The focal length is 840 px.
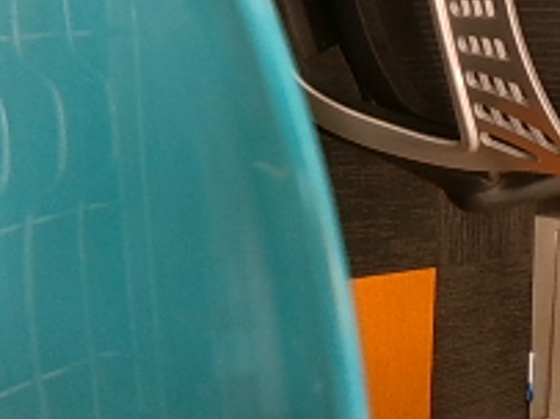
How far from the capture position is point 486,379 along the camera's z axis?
72.70 inches

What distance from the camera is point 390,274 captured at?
1615mm

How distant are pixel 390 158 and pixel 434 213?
0.734 m

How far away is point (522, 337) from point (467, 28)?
127.8 cm

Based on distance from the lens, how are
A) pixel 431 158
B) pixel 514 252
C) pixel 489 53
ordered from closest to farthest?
1. pixel 489 53
2. pixel 431 158
3. pixel 514 252

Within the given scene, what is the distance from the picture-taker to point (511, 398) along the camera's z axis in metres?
1.916

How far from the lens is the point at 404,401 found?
1678mm

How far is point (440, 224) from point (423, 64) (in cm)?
74.9

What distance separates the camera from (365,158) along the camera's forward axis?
1.542m

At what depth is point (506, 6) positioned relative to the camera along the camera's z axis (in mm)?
719

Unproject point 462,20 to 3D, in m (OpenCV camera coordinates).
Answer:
(0.170, -0.176, 0.781)

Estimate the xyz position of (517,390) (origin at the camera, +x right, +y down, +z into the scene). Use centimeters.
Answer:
(53.6, 40.8, 192.8)

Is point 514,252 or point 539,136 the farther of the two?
point 514,252

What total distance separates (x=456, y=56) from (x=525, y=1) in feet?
0.273

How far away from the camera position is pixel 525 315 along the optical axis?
6.273ft

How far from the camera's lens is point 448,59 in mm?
810

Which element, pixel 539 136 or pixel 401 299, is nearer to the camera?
pixel 539 136
